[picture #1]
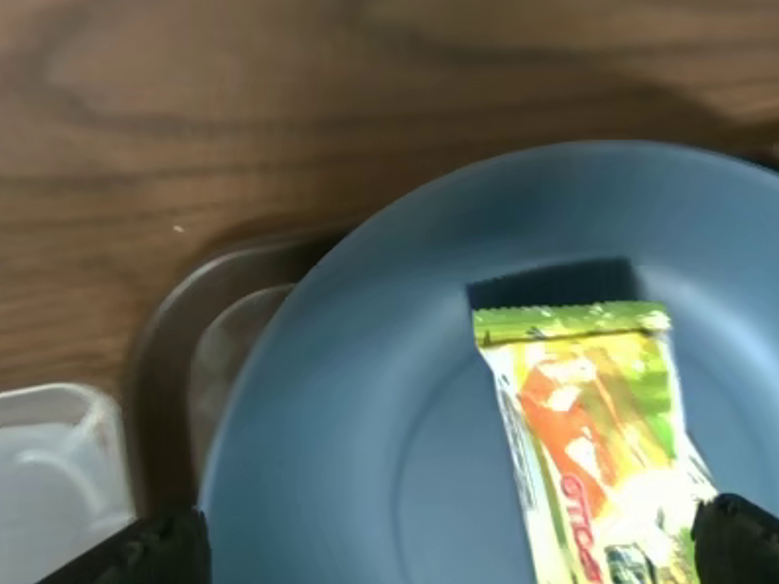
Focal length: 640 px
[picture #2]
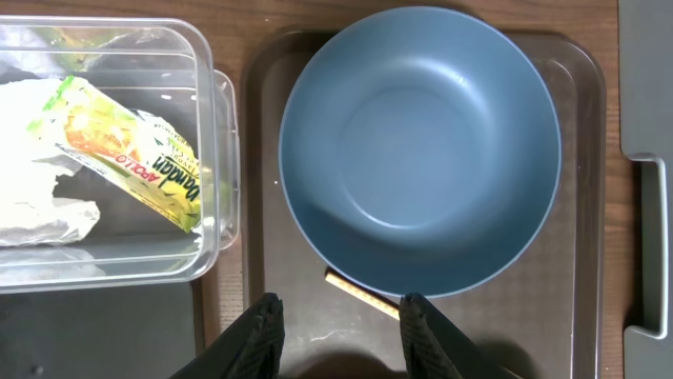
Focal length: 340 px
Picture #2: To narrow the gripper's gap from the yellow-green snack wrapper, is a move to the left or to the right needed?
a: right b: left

b

